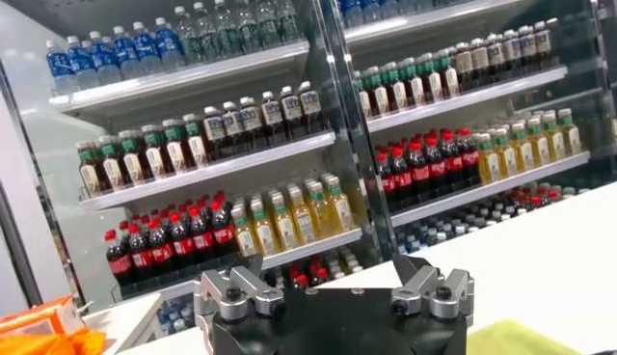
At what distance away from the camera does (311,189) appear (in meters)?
1.157

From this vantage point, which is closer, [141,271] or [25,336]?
[25,336]

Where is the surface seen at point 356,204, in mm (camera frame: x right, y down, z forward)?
(168, 76, 1124)

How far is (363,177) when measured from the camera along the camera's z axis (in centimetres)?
108.7

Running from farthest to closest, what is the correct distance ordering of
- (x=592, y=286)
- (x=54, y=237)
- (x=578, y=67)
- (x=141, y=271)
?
1. (x=578, y=67)
2. (x=141, y=271)
3. (x=54, y=237)
4. (x=592, y=286)

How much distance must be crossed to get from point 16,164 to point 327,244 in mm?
1583

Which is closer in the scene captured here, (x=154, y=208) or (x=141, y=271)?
(x=141, y=271)

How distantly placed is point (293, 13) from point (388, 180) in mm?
696

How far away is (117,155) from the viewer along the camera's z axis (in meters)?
1.083

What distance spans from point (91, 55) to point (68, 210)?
51.7 centimetres

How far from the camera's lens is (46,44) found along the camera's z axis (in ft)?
3.595

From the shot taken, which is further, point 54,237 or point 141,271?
point 141,271

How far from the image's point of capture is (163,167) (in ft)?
3.570

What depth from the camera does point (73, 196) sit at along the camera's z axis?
3.459ft

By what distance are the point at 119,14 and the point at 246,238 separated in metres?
0.948

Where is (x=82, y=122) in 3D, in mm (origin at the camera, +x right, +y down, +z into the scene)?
(-862, -227, 1201)

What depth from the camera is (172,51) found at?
107.8 cm

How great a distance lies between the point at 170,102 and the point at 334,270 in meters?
0.939

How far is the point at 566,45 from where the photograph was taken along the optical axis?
124.0 centimetres

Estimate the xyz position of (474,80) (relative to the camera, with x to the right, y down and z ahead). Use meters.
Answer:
(0.655, -0.401, 1.246)

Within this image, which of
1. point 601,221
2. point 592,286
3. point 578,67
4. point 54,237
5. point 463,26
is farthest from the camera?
point 463,26

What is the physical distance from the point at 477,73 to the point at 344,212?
759 mm

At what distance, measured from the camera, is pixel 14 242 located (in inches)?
60.74
